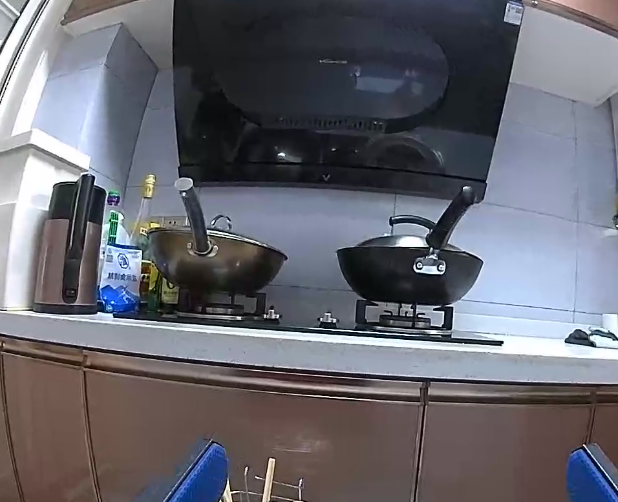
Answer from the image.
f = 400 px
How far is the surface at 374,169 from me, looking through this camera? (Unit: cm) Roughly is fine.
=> 110 cm
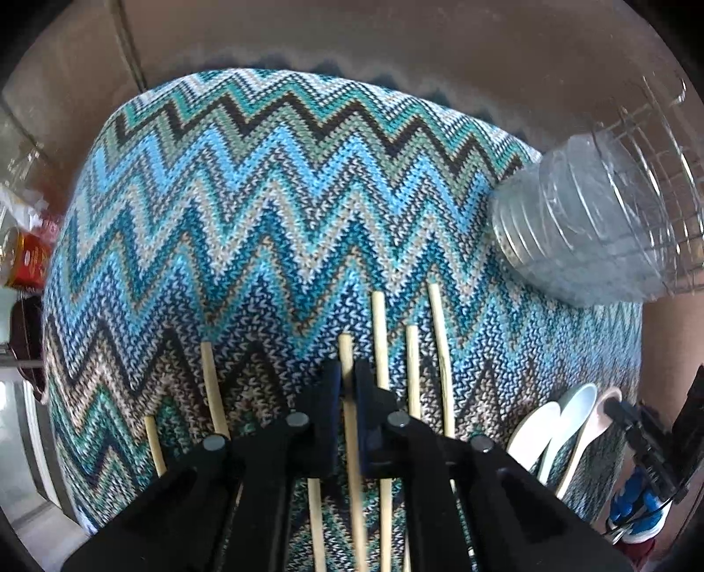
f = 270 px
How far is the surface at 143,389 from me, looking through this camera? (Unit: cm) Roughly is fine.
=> 10 cm
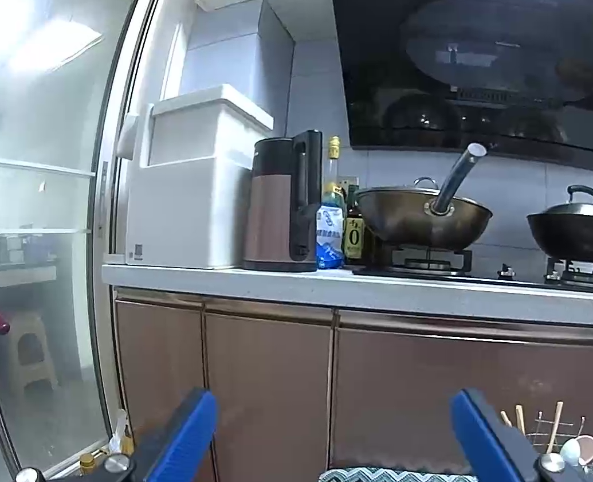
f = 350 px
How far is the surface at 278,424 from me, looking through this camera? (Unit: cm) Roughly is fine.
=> 60 cm
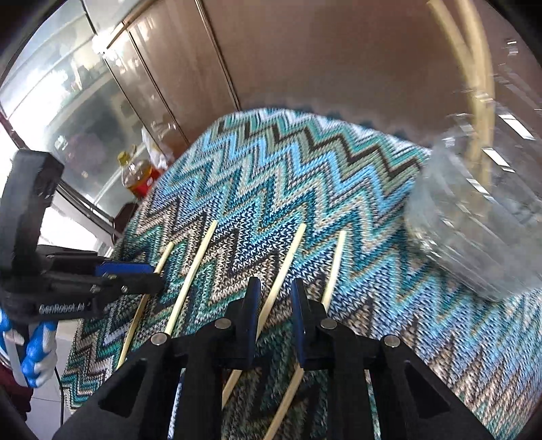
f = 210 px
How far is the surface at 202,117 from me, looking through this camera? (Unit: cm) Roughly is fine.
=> 40 cm
